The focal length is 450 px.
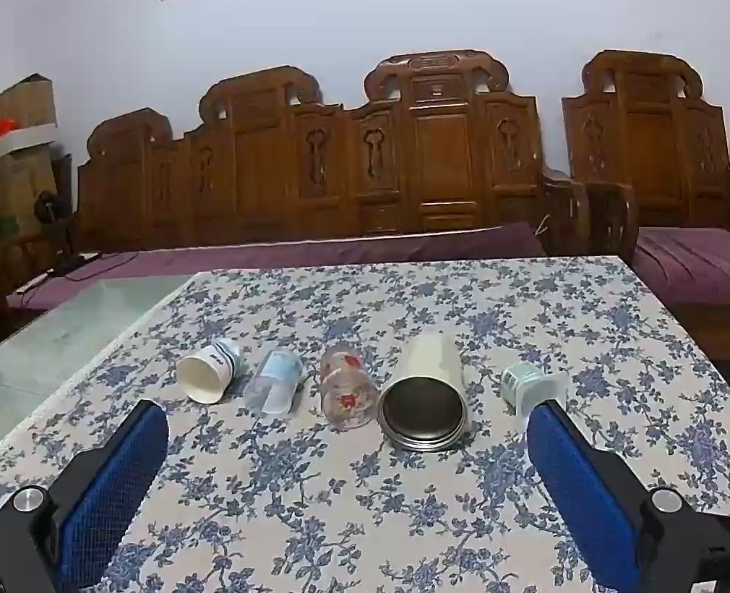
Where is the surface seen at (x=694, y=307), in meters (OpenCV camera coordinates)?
(0.804, 0.034, 0.866)

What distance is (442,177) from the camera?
1.503 metres

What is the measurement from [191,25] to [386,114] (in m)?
0.948

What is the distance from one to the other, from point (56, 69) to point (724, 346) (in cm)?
301.3

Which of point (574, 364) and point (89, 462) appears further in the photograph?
point (574, 364)

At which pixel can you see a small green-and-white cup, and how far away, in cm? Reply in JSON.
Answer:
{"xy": [531, 382], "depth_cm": 42.9}

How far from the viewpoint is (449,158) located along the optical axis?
148.7 cm

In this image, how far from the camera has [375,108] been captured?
1.511 meters

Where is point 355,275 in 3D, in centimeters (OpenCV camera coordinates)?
(-2.0, -4.4, 92.1)

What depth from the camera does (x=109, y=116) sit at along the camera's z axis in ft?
5.798

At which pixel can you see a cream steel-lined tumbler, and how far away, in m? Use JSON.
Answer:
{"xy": [424, 395], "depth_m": 0.456}

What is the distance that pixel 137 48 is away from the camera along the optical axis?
5.276 ft

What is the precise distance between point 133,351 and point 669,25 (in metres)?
1.978

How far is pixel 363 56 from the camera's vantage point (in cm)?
148.2

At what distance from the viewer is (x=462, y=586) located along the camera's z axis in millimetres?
286

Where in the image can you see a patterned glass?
(347,388)

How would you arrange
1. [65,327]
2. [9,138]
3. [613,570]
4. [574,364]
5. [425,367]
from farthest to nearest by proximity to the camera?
1. [9,138]
2. [65,327]
3. [574,364]
4. [425,367]
5. [613,570]

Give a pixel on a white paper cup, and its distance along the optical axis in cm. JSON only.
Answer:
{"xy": [207, 372], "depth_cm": 53.5}

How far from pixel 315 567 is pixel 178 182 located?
1751 mm

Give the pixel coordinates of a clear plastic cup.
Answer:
(275, 381)

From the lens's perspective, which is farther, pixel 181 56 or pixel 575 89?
pixel 181 56

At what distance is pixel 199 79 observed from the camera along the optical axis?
5.330 feet
